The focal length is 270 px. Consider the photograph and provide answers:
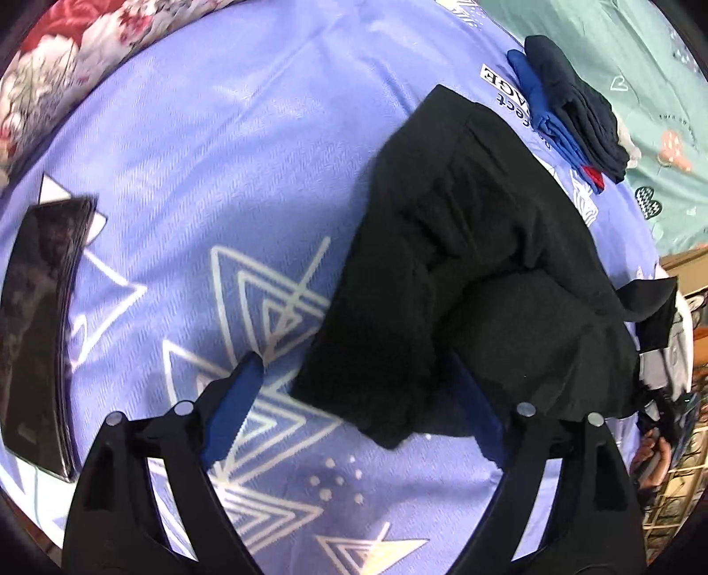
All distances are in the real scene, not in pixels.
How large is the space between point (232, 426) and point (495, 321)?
0.14 meters

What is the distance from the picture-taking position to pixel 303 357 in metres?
0.12

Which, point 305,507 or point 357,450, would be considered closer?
point 305,507

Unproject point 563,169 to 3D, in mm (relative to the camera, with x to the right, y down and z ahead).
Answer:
(281, -149, 260)

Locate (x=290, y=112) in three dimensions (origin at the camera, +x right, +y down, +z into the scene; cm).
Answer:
(-4.0, -10.8, 14.7)

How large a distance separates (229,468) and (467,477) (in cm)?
14.1

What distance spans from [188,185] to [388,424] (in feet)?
0.52

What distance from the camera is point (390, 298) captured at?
0.413 feet

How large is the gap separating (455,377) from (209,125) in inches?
7.45

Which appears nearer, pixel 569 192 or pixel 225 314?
pixel 225 314

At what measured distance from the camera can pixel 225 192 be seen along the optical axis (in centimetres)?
12.6

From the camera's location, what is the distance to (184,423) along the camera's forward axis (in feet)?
0.20

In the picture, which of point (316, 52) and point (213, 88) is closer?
point (213, 88)

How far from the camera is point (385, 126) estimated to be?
6.69 inches

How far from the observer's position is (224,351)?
0.360ft

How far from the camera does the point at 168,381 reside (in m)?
0.09

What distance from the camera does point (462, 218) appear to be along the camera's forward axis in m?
0.14
